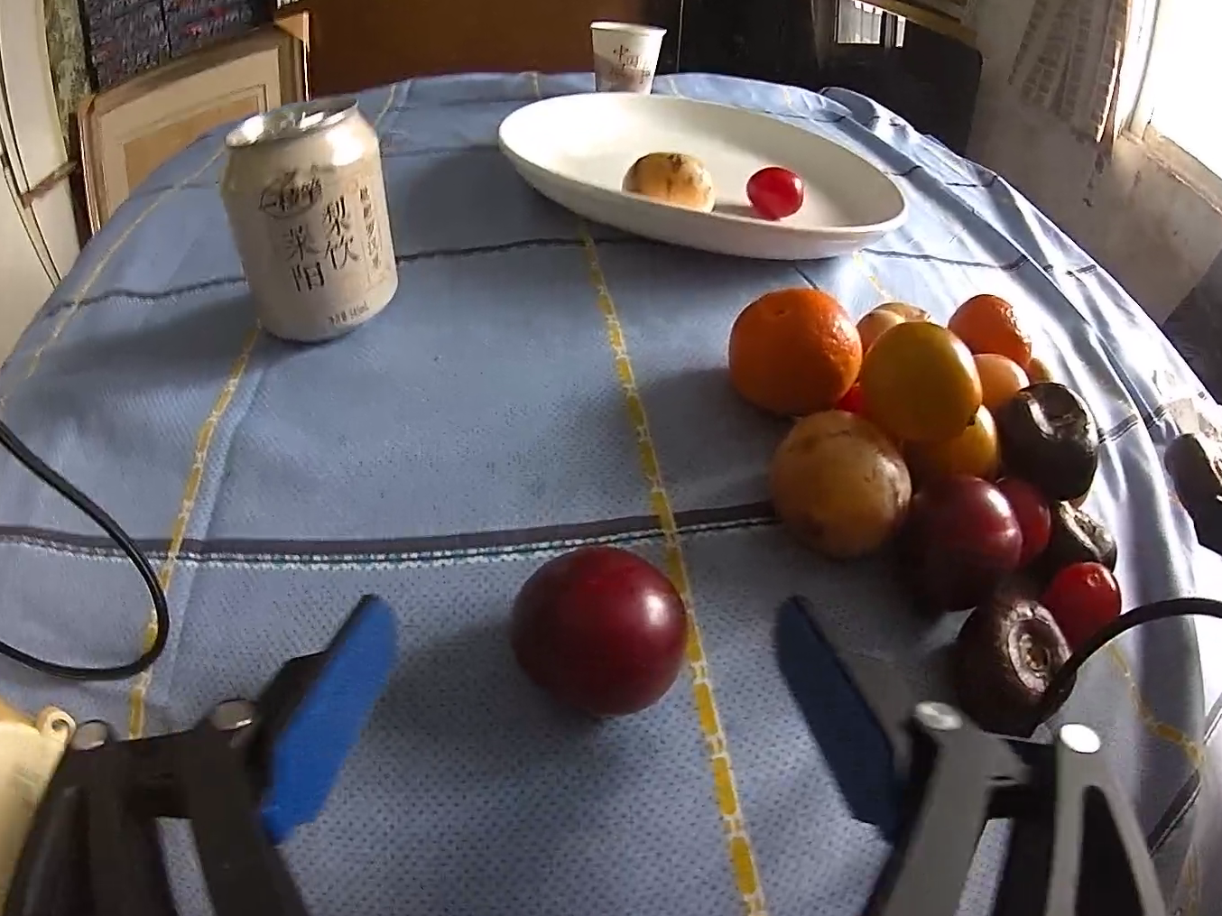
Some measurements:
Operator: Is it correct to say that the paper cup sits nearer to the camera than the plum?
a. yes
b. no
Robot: b.
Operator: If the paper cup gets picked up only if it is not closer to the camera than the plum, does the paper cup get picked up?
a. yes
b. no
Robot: a.
